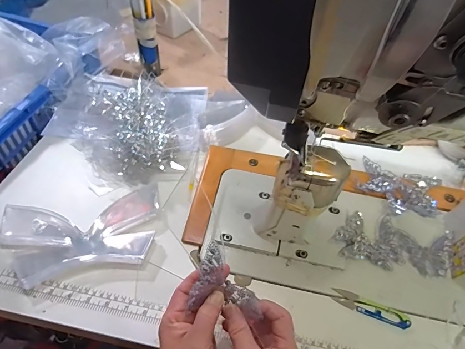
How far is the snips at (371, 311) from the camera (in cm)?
45.3
